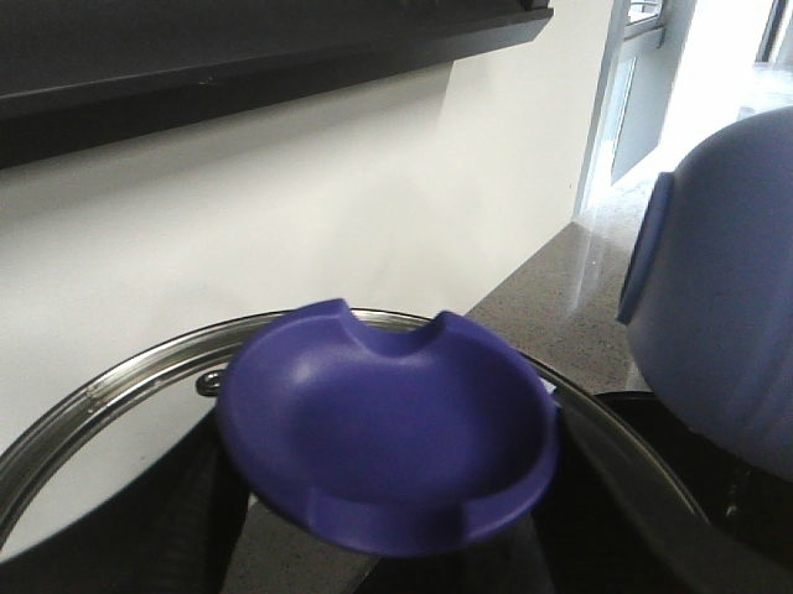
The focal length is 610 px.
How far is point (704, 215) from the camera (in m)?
0.21
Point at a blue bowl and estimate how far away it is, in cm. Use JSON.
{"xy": [400, 444], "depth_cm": 11.0}
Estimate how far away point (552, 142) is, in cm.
73.8
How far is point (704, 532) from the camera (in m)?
0.07
